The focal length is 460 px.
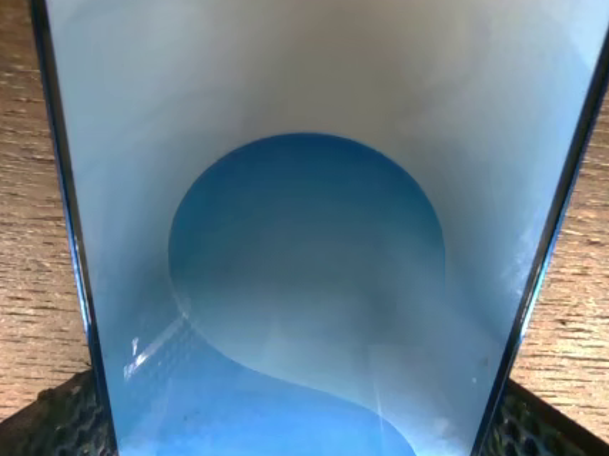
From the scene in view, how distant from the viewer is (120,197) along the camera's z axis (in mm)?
72

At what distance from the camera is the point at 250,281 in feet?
0.253

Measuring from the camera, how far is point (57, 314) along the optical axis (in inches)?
3.64

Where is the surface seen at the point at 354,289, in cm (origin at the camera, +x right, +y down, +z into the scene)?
(0.8, 1.0, 7.8)

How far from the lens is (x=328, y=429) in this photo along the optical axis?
0.288 feet

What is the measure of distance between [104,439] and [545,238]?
88 millimetres

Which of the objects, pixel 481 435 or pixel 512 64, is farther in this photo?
pixel 481 435

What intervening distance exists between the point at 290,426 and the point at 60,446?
39 mm

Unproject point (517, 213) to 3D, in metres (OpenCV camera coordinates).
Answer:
(0.034, -0.002, 0.073)

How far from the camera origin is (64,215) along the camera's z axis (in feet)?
0.273

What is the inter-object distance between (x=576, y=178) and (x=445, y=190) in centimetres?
2.4

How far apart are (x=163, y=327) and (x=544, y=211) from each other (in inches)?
2.60

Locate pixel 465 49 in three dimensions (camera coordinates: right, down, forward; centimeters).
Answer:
(2.2, -2.4, 6.3)

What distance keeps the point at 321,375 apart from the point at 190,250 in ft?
0.108

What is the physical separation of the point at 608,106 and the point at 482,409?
58mm

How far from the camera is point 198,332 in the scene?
0.080m

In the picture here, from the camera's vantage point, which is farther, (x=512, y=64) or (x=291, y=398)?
(x=291, y=398)

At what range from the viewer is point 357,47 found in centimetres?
6.4

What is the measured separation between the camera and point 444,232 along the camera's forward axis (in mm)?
74

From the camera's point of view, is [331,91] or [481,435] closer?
[331,91]

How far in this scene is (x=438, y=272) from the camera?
77mm
